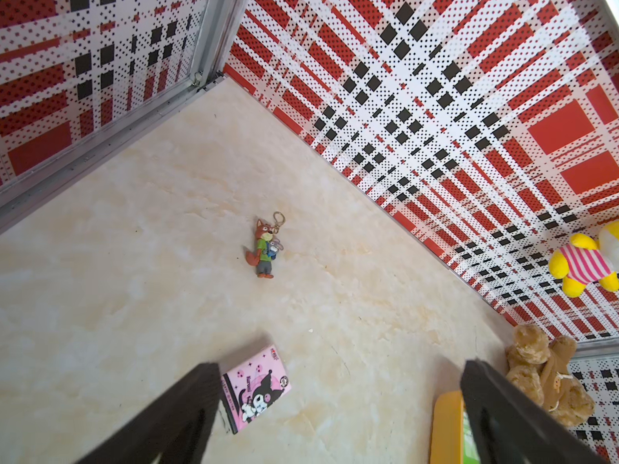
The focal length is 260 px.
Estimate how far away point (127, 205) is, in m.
0.31
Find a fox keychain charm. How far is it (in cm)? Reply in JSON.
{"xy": [259, 259], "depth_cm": 36.7}
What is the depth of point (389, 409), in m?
0.41
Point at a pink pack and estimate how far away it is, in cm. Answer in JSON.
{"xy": [256, 383], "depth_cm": 28.8}
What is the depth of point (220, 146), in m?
0.42
